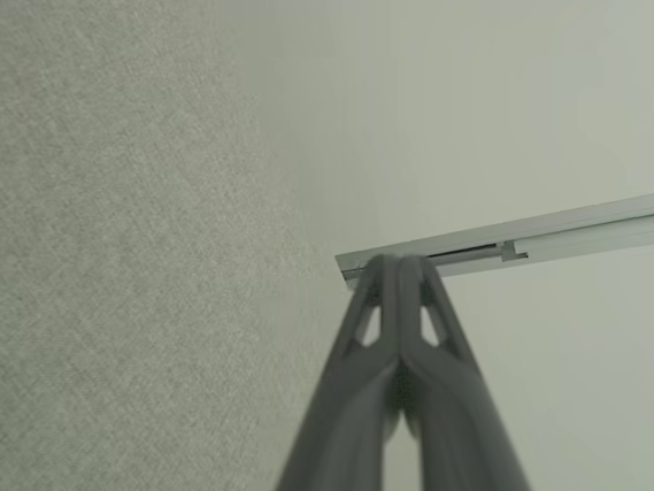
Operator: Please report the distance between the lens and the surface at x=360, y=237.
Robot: 0.792 meters
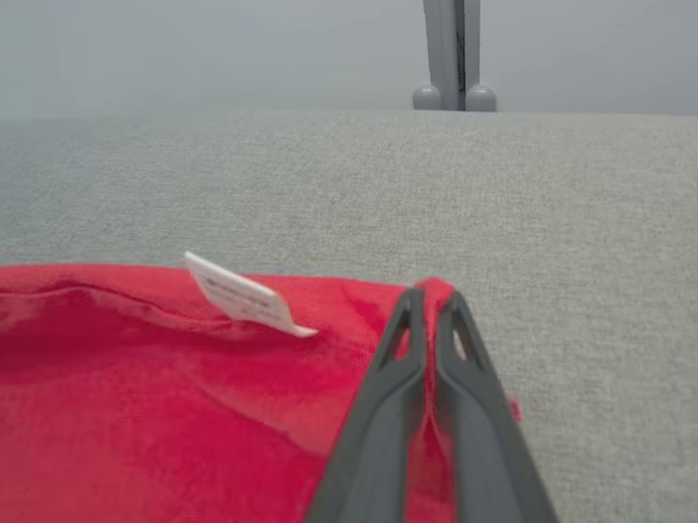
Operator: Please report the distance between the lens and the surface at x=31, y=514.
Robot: 0.156 meters
